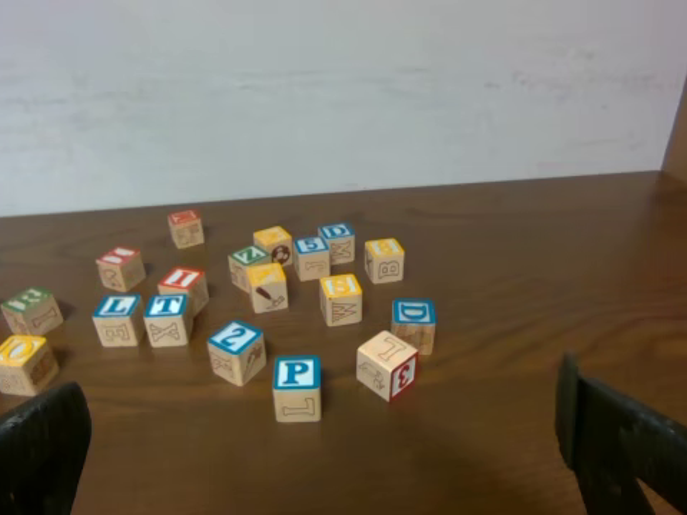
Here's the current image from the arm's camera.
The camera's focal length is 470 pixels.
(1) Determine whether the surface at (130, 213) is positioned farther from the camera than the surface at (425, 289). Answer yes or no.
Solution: Yes.
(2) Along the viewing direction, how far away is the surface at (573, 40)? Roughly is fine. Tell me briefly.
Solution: The surface at (573, 40) lies at roughly 58 cm from the camera.
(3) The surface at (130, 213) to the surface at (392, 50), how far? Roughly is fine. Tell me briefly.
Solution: The distance from the surface at (130, 213) to the surface at (392, 50) is 38 cm.
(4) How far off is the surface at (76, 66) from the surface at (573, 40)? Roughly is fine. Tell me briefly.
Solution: The surface at (573, 40) and the surface at (76, 66) are 59 cm apart.
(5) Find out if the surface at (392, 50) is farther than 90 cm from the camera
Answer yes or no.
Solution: No.
